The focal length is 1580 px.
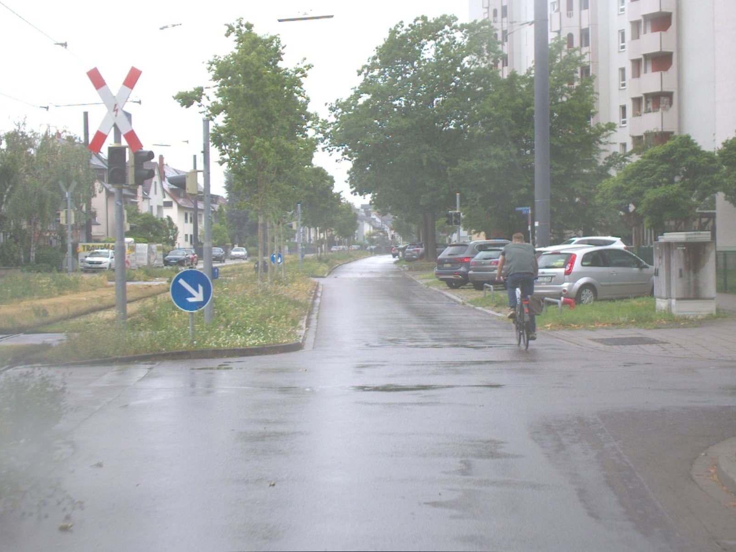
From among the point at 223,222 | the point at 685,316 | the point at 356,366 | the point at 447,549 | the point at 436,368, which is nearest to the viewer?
the point at 447,549

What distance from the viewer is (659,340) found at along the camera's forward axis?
24590mm

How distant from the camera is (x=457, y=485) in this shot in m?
10.3

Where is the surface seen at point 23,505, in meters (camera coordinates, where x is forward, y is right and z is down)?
(8.57, -1.88, 1.24)

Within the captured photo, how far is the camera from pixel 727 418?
13.9 m

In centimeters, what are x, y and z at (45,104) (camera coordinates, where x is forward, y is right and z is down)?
(2236, -458, -242)

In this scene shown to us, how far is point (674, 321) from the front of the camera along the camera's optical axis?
29.3m

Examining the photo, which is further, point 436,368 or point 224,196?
point 224,196

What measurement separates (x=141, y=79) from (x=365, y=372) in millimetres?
5288

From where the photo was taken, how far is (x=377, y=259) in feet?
72.6

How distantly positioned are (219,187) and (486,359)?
24.4ft

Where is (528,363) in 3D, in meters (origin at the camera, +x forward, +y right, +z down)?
(20.20, 2.05, 1.11)

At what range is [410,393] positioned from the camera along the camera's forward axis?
1613cm

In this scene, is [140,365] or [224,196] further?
[224,196]

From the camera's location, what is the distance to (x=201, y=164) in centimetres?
2260

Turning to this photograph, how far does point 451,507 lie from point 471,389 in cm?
722

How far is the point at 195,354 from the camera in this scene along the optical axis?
2145 cm

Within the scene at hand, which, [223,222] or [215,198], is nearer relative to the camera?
[215,198]

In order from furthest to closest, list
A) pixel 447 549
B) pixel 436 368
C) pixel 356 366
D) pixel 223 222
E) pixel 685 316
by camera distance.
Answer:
pixel 685 316 → pixel 223 222 → pixel 356 366 → pixel 436 368 → pixel 447 549

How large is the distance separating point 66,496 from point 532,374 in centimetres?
1029

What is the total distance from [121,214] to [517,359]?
19.4 feet

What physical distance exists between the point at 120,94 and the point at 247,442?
5325mm

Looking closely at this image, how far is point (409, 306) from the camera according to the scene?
73.4ft
